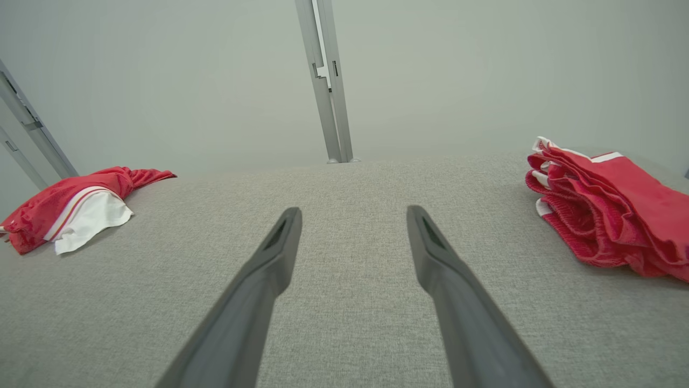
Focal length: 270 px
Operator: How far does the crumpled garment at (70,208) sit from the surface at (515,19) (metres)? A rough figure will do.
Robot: 0.90 m.
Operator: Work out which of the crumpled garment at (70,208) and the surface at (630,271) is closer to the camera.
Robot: The surface at (630,271).
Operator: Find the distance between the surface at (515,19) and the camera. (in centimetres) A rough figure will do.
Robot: 55 cm.
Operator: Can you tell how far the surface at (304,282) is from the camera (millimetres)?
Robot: 246 mm.
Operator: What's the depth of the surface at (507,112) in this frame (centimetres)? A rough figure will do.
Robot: 66 cm.
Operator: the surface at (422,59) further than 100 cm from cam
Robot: No.
